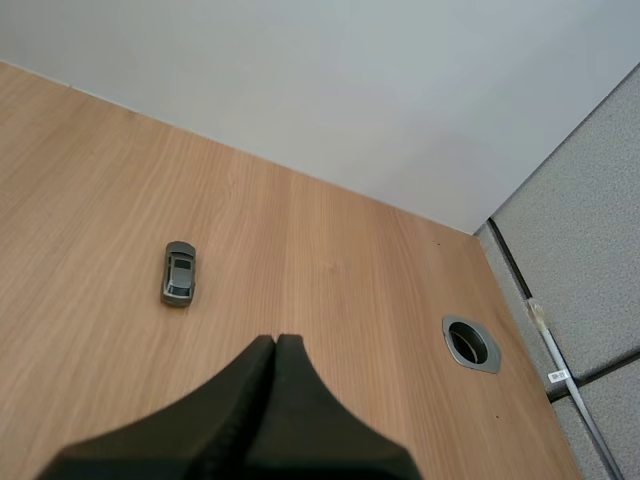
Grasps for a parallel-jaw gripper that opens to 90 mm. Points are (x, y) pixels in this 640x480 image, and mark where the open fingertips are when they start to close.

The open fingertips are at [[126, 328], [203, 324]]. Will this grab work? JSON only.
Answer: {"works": false, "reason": "misses"}

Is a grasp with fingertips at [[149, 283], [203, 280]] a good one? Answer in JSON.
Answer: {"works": true}

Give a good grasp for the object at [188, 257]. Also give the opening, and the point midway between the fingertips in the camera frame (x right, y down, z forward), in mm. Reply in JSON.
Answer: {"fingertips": [[149, 271], [204, 277]], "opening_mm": 47, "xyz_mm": [-129, 28, 346]}

